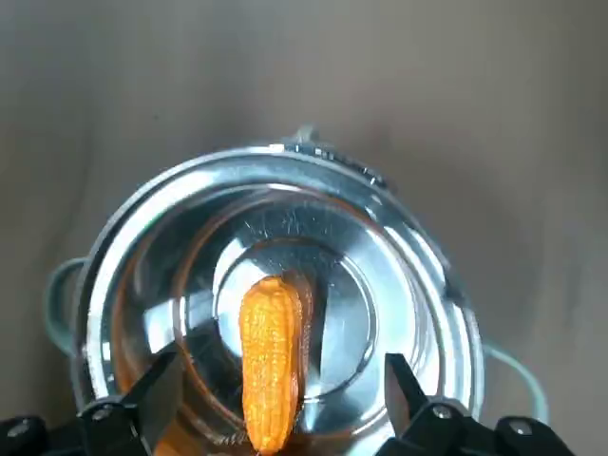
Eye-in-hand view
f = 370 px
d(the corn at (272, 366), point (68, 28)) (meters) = 0.395
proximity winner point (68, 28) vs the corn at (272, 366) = corn at (272, 366)
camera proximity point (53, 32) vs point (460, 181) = point (460, 181)
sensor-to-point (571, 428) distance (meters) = 0.295
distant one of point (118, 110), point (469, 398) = point (118, 110)
